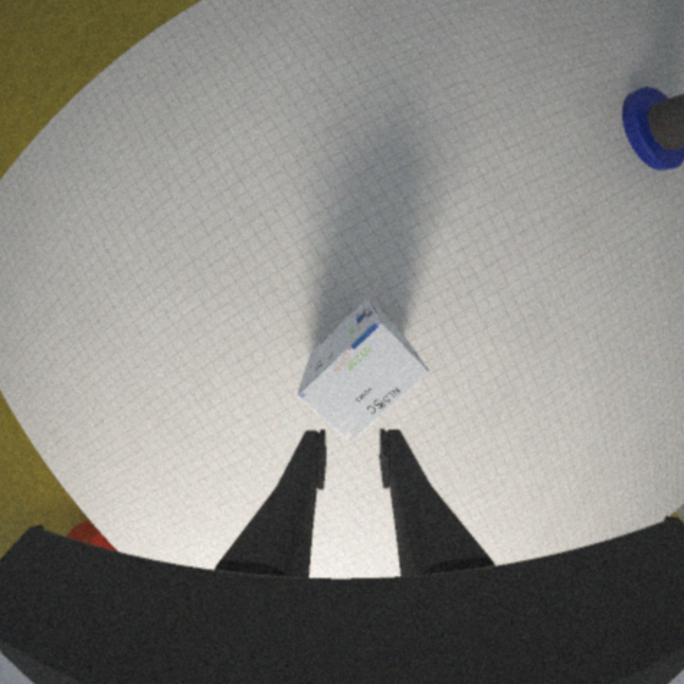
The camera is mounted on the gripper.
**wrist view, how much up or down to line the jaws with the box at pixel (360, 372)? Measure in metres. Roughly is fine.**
up by 0.01 m

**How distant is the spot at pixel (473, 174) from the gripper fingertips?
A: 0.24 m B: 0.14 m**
A: 0.24 m

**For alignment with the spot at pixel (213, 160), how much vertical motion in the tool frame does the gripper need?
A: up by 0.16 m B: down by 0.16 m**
A: up by 0.16 m

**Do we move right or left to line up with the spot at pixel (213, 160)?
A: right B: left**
B: left

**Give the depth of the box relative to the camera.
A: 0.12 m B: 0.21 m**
B: 0.21 m

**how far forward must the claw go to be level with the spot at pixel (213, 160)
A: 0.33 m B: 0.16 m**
B: 0.16 m

